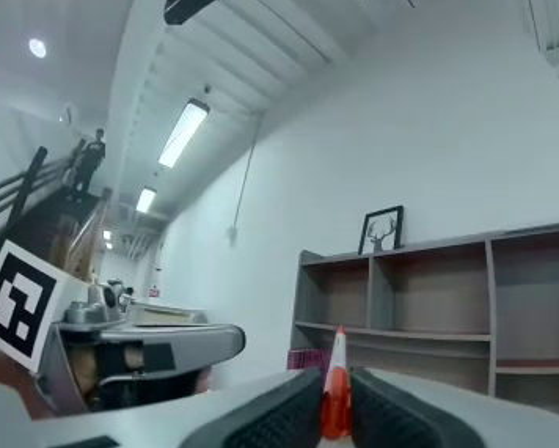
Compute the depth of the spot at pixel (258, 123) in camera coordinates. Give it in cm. 227.2
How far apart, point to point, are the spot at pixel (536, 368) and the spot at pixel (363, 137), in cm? 104.4
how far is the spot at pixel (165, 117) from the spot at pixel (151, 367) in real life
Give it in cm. 302.5
